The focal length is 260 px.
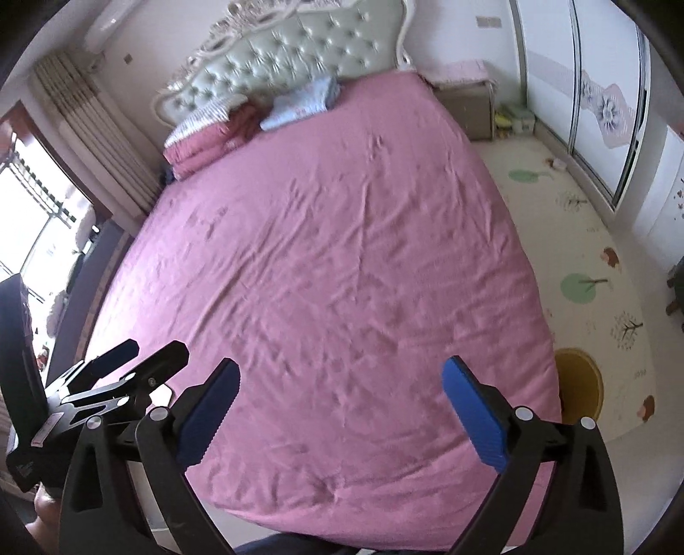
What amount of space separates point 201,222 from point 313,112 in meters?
0.84

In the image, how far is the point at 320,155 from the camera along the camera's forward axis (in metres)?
0.91

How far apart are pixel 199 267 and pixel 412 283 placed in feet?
2.30

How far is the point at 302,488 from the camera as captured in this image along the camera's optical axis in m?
0.36

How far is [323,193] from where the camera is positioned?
76.2 cm

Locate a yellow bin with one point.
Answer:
(579, 384)

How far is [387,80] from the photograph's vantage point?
1.20m

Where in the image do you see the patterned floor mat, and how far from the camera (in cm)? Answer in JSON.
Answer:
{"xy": [556, 239], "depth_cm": 92.4}

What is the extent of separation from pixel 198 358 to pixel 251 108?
1.63 meters

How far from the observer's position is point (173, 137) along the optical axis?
128.3 cm

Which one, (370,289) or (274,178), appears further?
(274,178)

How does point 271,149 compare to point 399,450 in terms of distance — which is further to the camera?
point 271,149

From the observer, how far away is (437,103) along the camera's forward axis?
89.2 cm

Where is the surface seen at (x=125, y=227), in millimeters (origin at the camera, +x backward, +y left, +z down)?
(-1598, 1801, -493)

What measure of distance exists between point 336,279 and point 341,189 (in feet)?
1.04

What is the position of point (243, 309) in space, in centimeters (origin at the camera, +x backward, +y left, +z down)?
(-63.1, 24.7, 5.9)

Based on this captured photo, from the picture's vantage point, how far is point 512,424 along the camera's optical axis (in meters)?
0.07

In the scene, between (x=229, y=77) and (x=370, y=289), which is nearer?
(x=370, y=289)

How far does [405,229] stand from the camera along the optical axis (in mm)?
586
